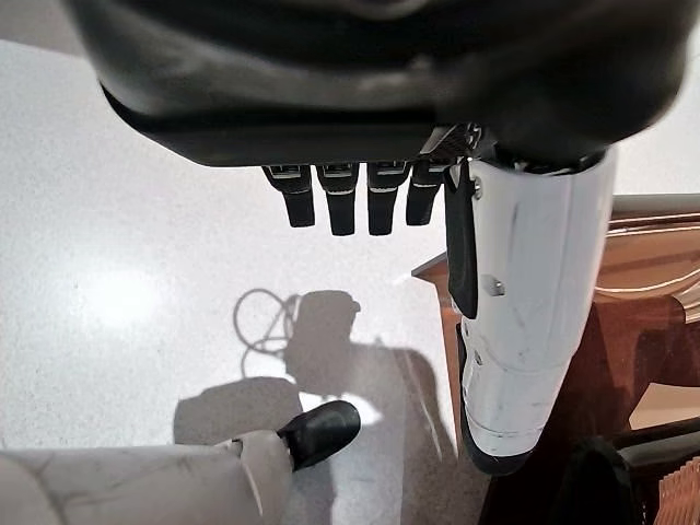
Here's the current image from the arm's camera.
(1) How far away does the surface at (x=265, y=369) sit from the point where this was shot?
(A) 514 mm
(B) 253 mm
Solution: A
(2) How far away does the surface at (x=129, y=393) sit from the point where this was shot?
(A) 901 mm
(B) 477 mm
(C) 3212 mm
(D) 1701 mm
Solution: B
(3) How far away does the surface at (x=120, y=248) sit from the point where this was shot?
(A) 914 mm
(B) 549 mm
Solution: B
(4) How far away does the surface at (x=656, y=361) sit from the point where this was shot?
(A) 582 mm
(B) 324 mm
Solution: A
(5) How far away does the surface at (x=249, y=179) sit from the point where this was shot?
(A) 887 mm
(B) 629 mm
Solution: B
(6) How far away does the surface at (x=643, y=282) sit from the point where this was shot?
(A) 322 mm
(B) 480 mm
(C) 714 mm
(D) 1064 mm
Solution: B
